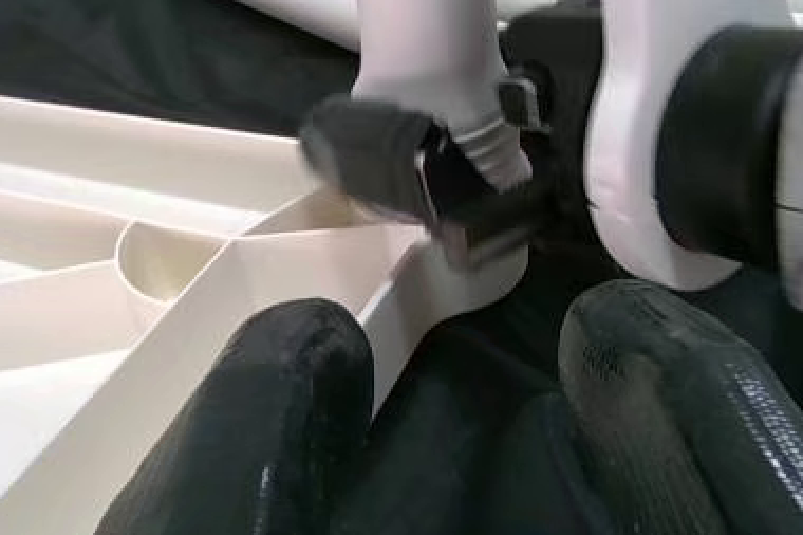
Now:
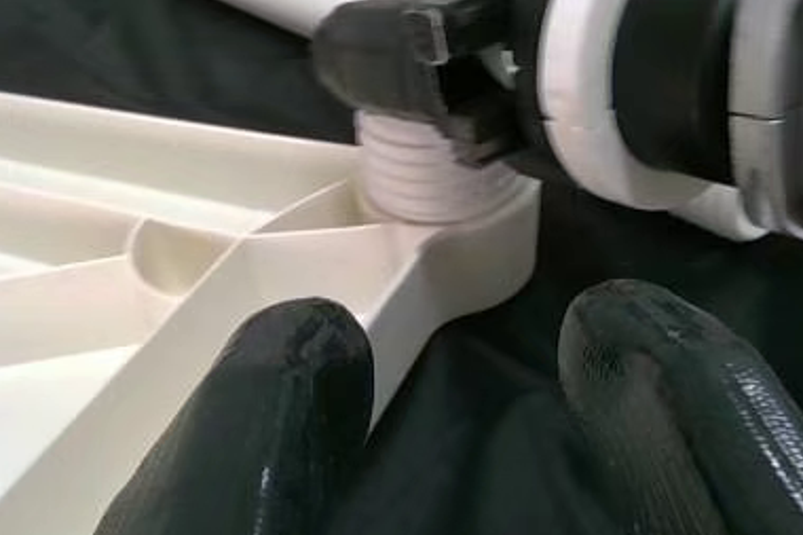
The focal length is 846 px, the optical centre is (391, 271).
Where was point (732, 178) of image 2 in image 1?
moved
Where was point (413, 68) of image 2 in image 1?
moved
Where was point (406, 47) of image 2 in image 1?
moved
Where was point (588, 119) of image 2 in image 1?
moved
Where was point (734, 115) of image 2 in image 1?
moved
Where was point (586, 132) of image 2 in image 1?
moved
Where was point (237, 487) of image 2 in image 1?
on the gripper
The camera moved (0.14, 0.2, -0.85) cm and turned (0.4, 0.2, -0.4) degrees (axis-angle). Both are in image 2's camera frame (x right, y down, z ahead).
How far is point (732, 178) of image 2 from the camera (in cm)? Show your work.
Same point in image 1: it moved, so can't triangulate
Estimated depth ~ 14.2 cm
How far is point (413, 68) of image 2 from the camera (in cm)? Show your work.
Same point in image 1: it moved, so can't triangulate
Estimated depth ~ 17.8 cm
